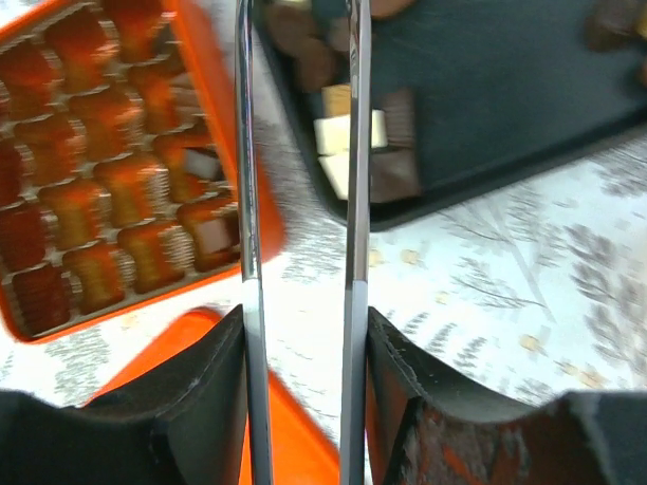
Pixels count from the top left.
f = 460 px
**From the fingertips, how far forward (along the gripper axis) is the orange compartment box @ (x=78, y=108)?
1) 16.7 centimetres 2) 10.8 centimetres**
1

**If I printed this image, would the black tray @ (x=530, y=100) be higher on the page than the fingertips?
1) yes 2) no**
1

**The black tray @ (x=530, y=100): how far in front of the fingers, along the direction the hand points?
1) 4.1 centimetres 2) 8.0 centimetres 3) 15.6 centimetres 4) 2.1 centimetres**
3

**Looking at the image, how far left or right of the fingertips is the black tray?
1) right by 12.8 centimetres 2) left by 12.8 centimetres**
1

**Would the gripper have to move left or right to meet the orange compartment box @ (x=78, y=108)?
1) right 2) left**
2

